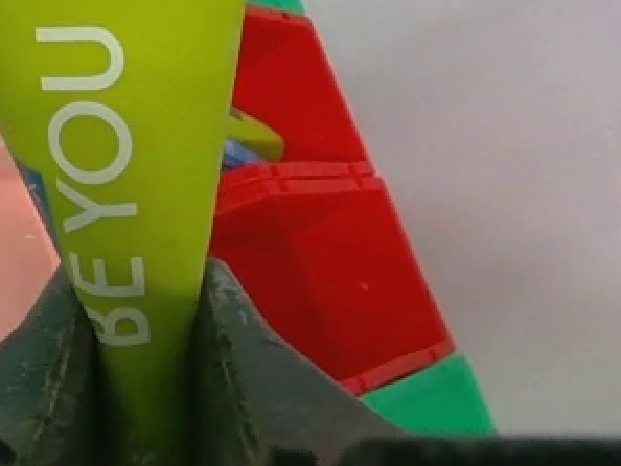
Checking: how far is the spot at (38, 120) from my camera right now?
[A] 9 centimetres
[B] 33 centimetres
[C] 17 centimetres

A

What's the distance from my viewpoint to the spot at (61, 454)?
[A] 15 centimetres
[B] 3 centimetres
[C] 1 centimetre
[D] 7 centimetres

D

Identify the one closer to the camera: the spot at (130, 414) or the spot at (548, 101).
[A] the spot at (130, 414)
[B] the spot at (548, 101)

A

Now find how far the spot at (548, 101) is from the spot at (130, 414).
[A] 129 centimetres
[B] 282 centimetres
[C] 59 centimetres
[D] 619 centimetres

C

